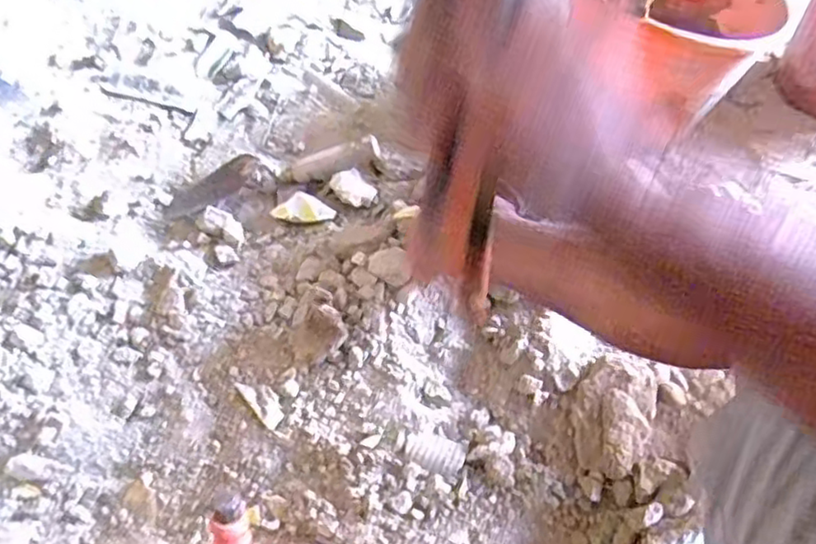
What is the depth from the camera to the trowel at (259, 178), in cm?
91.8
